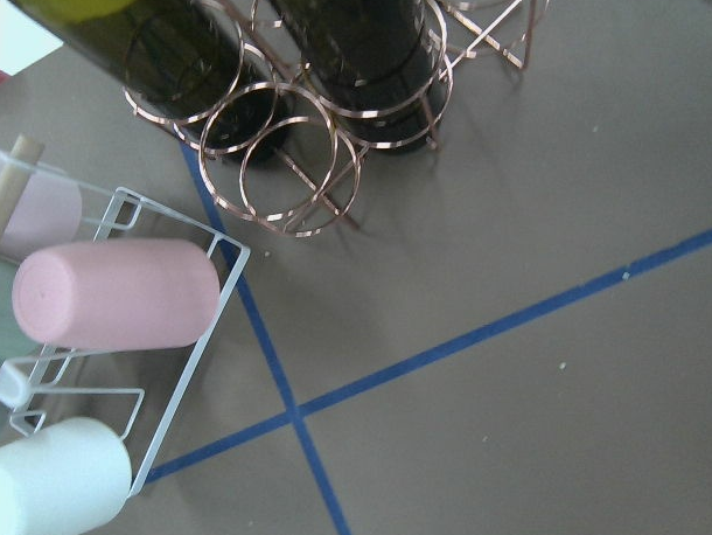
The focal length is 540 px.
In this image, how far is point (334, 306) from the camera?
0.421m

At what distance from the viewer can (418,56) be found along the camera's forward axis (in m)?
0.311

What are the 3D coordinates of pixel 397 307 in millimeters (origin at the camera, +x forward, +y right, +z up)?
(410, 31, -30)

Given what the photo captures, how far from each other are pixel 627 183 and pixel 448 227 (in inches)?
5.00

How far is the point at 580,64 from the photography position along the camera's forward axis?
0.401m

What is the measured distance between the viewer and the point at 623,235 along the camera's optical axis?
1.250 feet

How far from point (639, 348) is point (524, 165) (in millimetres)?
151

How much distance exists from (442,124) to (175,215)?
23.0cm

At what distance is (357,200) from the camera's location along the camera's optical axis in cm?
42.6

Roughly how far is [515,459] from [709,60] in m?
0.311

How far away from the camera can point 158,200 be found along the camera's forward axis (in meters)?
0.465

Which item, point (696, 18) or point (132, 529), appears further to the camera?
point (132, 529)

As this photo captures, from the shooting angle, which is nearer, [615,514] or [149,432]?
[615,514]

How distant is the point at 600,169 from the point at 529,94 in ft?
0.252

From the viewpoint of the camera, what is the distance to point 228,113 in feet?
1.214

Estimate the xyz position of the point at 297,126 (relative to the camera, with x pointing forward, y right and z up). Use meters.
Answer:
(0.444, -0.048, 0.115)

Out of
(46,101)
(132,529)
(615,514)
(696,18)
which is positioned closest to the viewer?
(615,514)

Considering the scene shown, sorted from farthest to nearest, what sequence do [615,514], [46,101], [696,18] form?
1. [46,101]
2. [696,18]
3. [615,514]

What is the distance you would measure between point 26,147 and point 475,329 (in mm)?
310

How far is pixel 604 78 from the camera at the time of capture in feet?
1.299

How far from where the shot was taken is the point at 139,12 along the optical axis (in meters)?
0.271

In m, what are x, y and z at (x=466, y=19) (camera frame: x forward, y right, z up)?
(0.423, 0.085, 0.192)

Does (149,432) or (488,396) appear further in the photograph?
(149,432)
